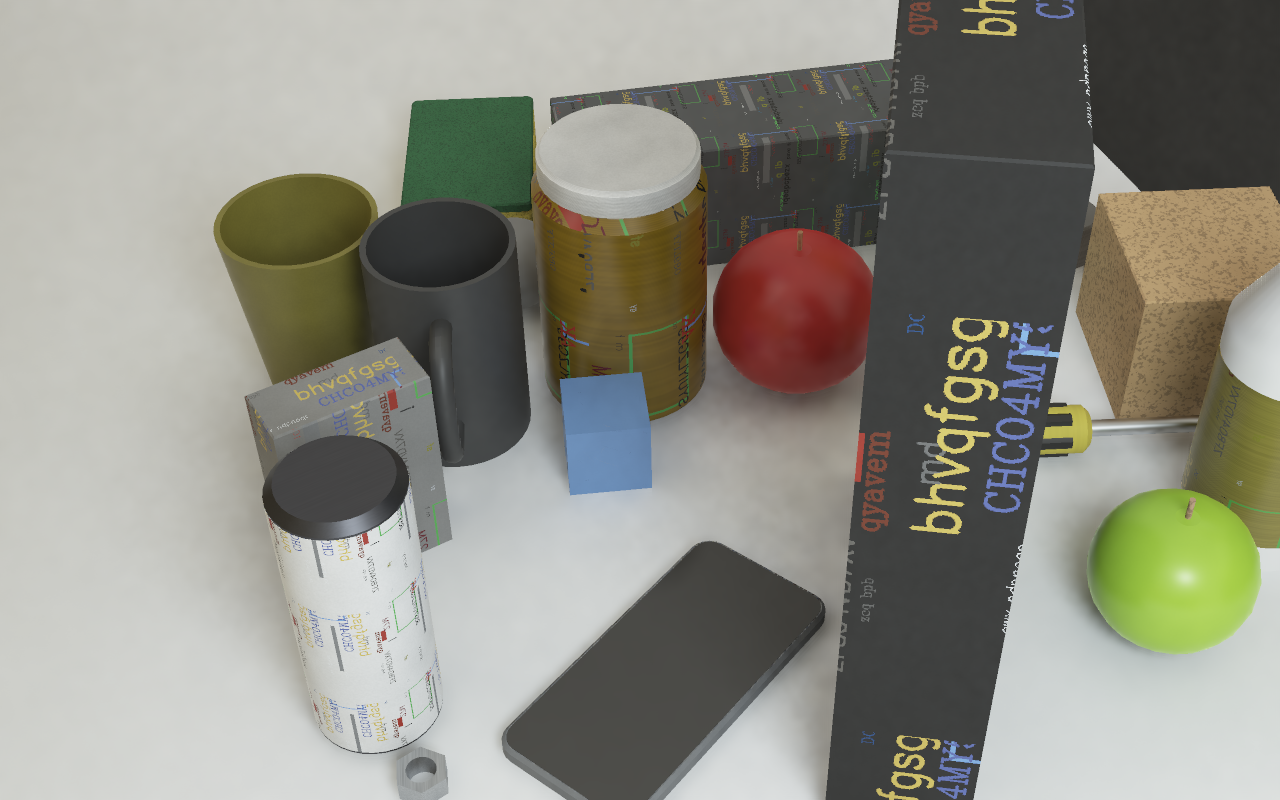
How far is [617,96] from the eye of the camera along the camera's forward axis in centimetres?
90.5

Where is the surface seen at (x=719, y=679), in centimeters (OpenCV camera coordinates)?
(3.3, 11.5, 69.4)

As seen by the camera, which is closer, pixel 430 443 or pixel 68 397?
pixel 430 443

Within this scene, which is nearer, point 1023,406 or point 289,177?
point 1023,406

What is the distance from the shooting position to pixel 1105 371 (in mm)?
830

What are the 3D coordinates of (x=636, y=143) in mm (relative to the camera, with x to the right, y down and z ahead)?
(-2, -115, 756)

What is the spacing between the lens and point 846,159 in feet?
2.90

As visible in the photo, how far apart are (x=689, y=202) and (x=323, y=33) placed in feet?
1.49

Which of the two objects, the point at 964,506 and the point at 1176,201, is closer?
the point at 964,506

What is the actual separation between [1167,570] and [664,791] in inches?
8.60

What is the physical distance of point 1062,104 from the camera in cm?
46.2

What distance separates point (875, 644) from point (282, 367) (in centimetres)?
36.1

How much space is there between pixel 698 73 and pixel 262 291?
39.0 centimetres

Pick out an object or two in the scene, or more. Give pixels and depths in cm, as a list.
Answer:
- jar [623, 251]: 74.4 cm
- mug [454, 317]: 74.2 cm

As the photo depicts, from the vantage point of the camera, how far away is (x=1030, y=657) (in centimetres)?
71.0

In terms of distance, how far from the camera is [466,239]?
79.4 cm

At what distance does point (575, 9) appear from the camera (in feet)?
3.70

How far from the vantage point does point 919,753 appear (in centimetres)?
61.7
